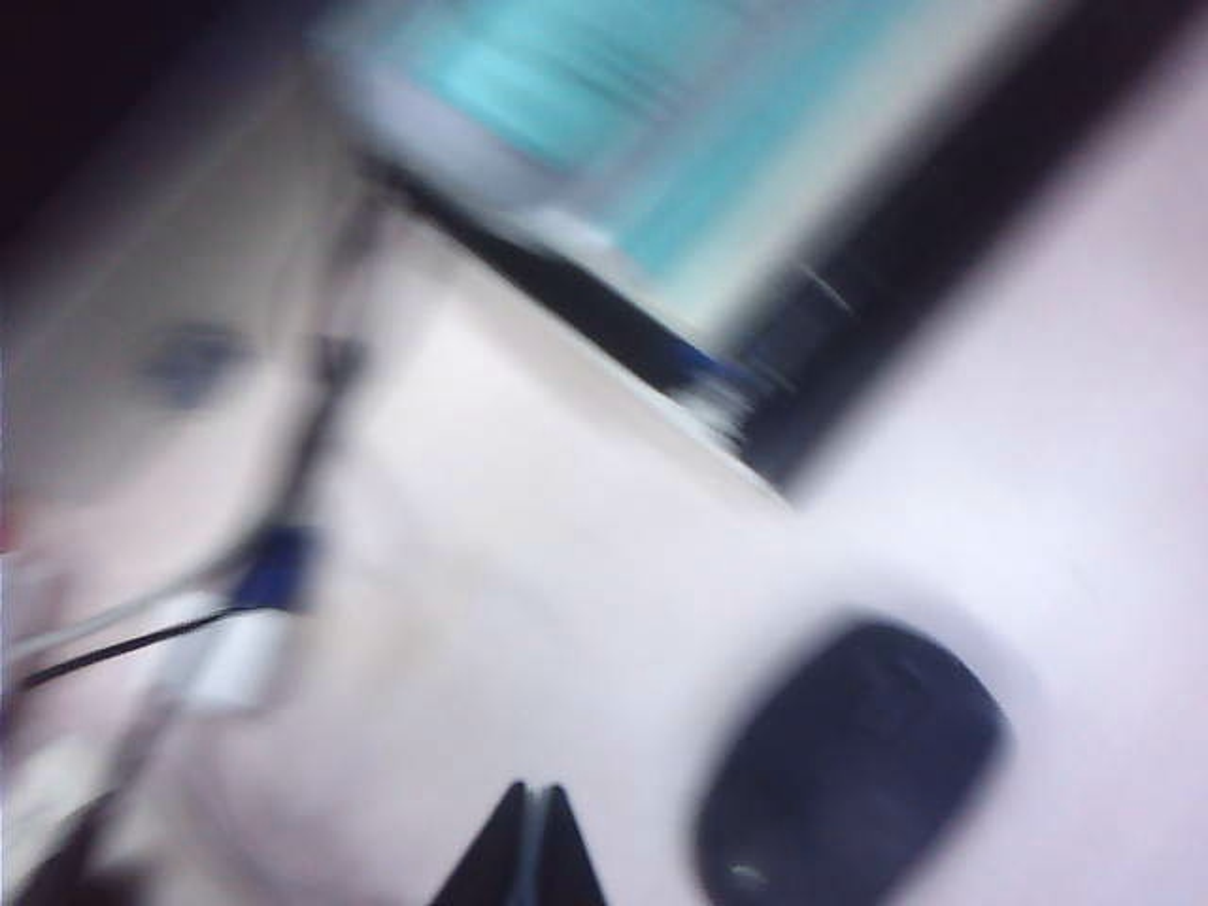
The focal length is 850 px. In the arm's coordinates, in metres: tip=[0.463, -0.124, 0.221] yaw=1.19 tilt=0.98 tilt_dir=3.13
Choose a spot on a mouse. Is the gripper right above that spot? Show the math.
Mouse: at (852, 767)
Where the gripper would land: (857, 810)
Gap right in the picture: about -0.001 m
Gap up in the picture: about 0.010 m
Picture right, in the arm's axes = (cos(yaw), sin(yaw)) = (cos(1.19), sin(1.19)) = (0.372, 0.928)
Picture up, in the arm's axes = (-sin(yaw), cos(yaw)) = (-0.928, 0.372)
Move = gap right * picture right + gap up * picture up = -0.001 * (0.372, 0.928) + 0.010 * (-0.928, 0.372) = (-0.010, 0.003) m
New position = tip + move = (0.463, -0.124) + (-0.010, 0.003) = (0.453, -0.121) m
Length of the move = sqrt((-0.010)^2 + 0.003^2) = 0.010 m
Lined up (within 0.02 m)? 0.010 < 0.02, so yes
